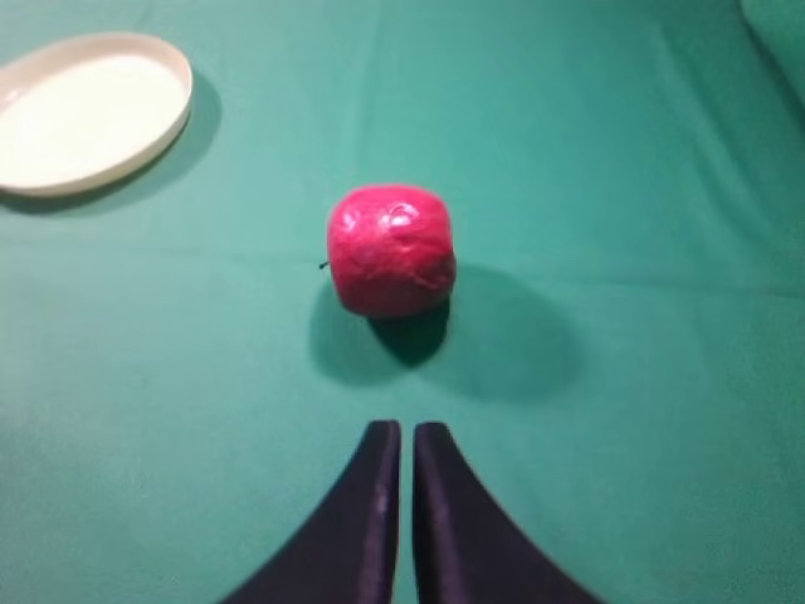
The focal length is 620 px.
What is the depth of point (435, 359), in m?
0.360
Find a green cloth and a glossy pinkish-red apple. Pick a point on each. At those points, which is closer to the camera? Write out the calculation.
Green cloth: at (610, 145), depth ≈ 44.5 cm
Glossy pinkish-red apple: at (390, 238), depth ≈ 31.8 cm
Depths: 31.8 < 44.5
Closer: glossy pinkish-red apple
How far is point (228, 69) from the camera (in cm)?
52.4
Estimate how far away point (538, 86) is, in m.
0.486
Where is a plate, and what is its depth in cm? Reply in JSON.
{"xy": [93, 106], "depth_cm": 50.4}
